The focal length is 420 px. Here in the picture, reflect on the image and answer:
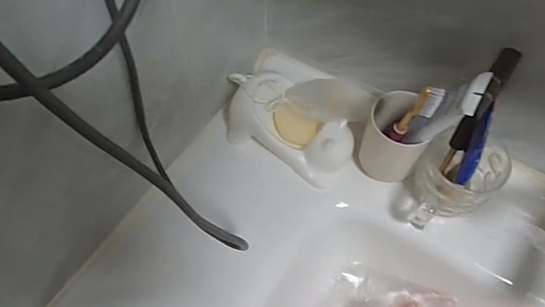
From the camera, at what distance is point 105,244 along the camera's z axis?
46.2 cm

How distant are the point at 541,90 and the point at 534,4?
8.8cm

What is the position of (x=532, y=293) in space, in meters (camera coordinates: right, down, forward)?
(0.290, 0.156, 0.465)

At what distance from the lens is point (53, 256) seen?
0.396 meters

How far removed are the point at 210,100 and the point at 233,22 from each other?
3.86 inches

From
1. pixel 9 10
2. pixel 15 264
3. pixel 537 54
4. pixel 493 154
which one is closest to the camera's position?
pixel 9 10

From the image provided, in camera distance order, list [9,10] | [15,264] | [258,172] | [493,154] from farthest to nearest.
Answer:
[258,172]
[493,154]
[15,264]
[9,10]

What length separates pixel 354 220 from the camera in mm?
504

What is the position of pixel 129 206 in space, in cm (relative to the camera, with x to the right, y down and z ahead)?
(-15.8, 5.8, 46.1)

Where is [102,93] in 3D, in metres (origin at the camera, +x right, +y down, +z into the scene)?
(-0.149, -0.053, 0.366)

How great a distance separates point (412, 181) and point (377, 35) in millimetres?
175

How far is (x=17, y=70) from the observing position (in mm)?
162

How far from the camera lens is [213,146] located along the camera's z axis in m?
0.529

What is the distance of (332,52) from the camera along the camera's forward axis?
1.758 ft

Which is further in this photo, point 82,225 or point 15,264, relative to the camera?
point 82,225

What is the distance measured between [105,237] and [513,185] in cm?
46.5

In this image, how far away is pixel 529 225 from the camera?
1.553 feet

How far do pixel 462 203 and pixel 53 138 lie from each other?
1.267ft

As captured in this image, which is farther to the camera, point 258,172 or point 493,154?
point 258,172

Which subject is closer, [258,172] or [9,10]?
[9,10]

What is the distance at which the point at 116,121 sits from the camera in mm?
391

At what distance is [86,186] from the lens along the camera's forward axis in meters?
0.386

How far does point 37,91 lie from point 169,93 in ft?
0.864
